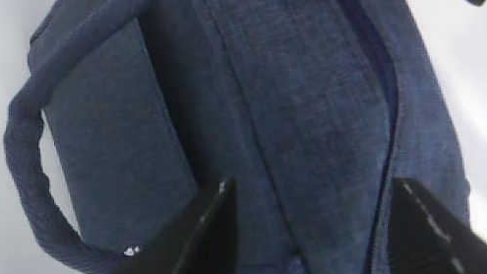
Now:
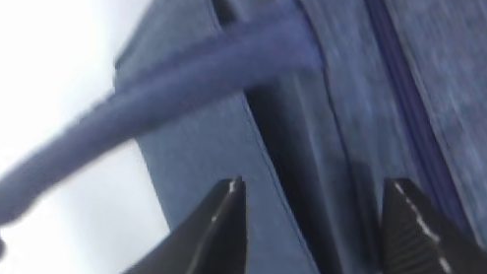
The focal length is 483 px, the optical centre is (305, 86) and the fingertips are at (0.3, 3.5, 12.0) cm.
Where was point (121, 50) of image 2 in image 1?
[38, 28]
